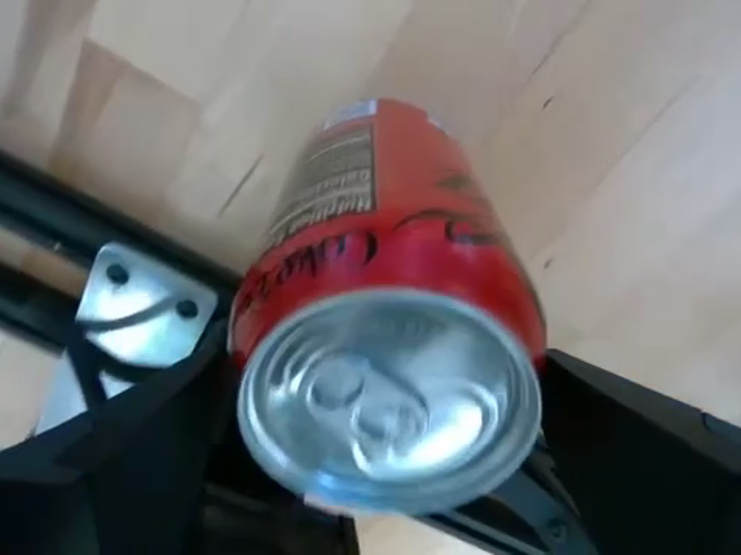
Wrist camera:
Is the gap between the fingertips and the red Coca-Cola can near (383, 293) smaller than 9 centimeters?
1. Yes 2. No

1

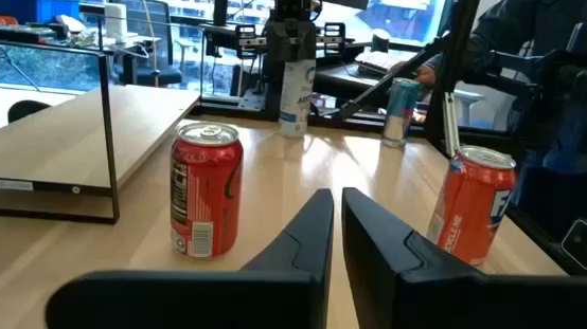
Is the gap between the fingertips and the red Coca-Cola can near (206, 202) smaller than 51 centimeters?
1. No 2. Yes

2

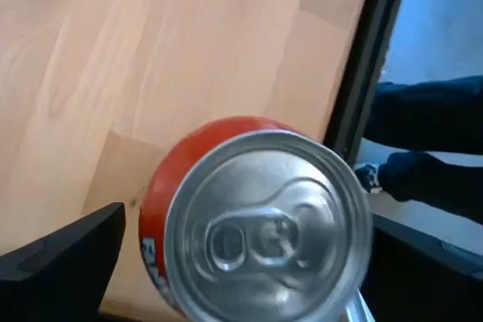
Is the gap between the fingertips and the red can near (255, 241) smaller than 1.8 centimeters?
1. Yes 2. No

2

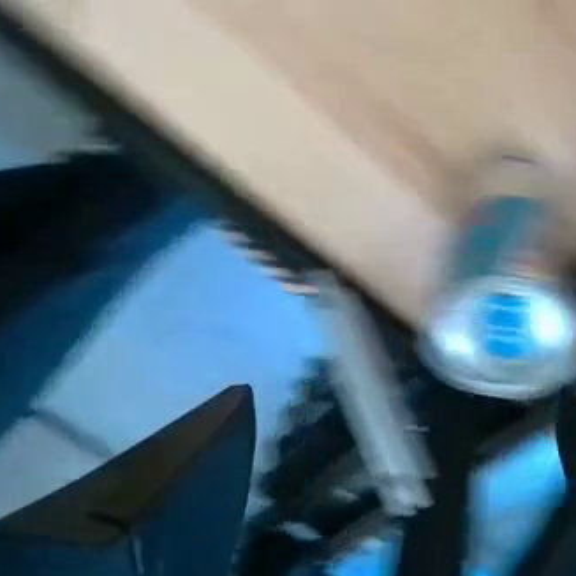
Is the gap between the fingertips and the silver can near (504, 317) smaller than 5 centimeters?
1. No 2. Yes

1

